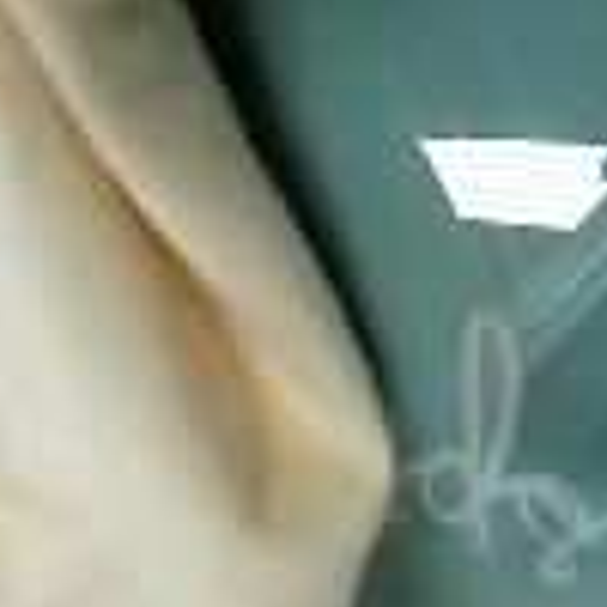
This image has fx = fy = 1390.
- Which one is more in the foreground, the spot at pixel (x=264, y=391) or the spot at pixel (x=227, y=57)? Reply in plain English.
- Measured from the camera, the closer of the spot at pixel (x=264, y=391) and the spot at pixel (x=227, y=57) is the spot at pixel (x=227, y=57).
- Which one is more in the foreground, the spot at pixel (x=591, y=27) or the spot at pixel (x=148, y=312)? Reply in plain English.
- Measured from the camera, the closer of the spot at pixel (x=591, y=27) and the spot at pixel (x=148, y=312) is the spot at pixel (x=591, y=27).
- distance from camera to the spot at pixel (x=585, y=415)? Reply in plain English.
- From the lens, the spot at pixel (x=585, y=415) is about 15.8 centimeters away.
